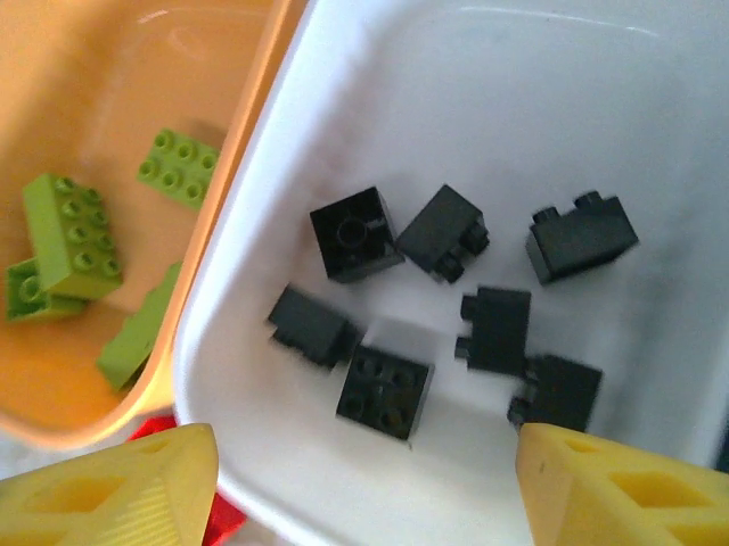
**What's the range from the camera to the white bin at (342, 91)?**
20.1 centimetres

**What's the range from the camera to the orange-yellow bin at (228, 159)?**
16.7 centimetres

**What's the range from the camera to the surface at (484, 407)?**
18.7 centimetres

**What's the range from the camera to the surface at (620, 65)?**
19.3 centimetres

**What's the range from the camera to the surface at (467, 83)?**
21.2 centimetres

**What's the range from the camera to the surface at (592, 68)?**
19.7 centimetres

